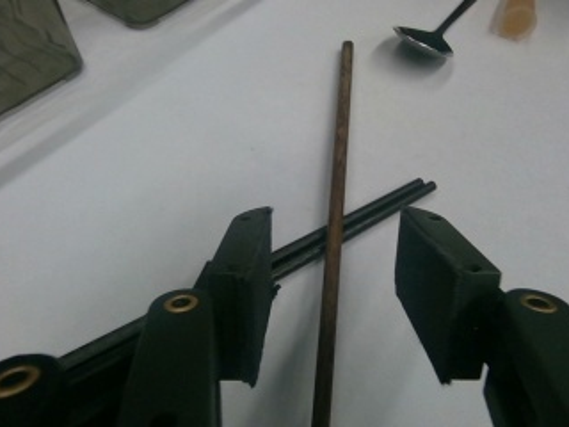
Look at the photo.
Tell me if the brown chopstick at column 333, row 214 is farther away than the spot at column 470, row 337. Yes.
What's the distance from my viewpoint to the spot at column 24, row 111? Roughly 0.181 m from the viewpoint.
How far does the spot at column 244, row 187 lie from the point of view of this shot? 0.165 m.
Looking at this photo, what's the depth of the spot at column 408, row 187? It's roughly 0.168 m from the lens.
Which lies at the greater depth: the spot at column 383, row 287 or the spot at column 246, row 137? The spot at column 246, row 137 sits farther back.
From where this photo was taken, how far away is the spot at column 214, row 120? Maybe 0.185 m.
